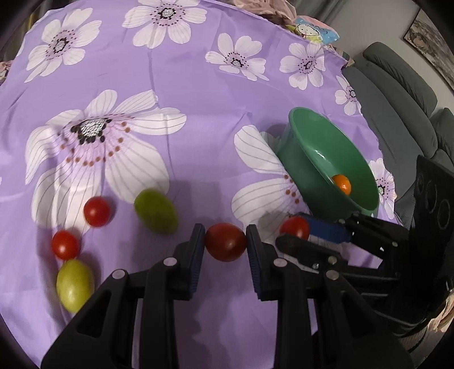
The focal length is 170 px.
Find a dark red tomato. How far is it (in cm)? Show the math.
Position in the image: (226, 241)
Edges: (225, 222), (225, 262)
Size in the image = 262 − 222 = 40 px
Physical size ≈ 2.7 cm
Depth = focal length × physical size / size in the image = 170 × 2.7 / 40 = 11.5 cm
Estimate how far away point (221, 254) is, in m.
0.108
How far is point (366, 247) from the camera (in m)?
0.116
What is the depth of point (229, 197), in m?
0.199
